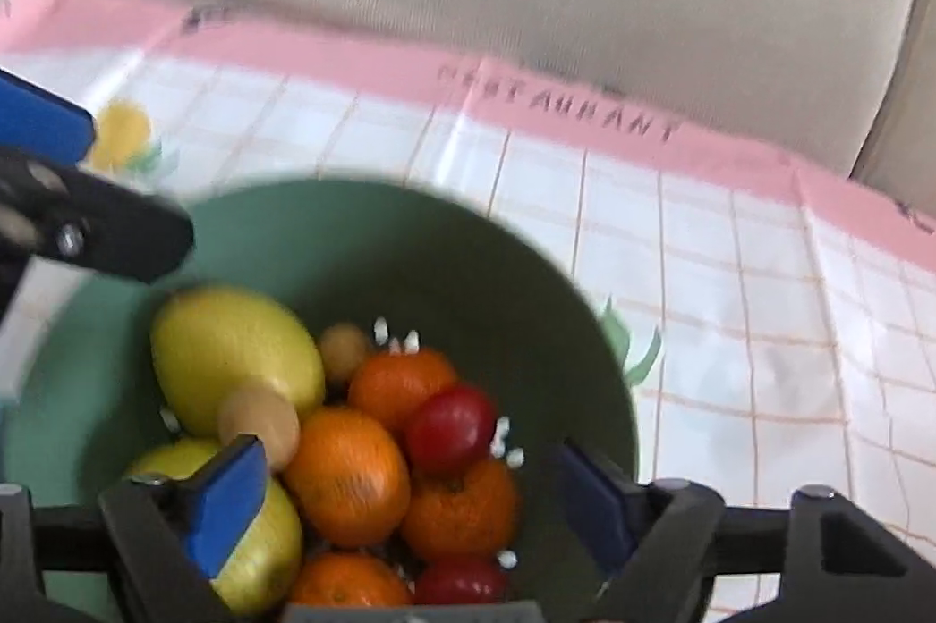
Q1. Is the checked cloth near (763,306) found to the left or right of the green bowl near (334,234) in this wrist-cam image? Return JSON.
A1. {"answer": "right"}

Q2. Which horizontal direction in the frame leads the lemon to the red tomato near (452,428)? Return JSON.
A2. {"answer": "right"}

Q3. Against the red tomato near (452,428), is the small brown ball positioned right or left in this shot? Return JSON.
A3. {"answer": "left"}

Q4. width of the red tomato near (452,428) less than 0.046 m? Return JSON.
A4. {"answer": true}

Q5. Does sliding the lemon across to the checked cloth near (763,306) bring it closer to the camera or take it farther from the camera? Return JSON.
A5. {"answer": "farther"}

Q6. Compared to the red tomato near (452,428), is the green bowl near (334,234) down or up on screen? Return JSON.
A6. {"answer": "up"}

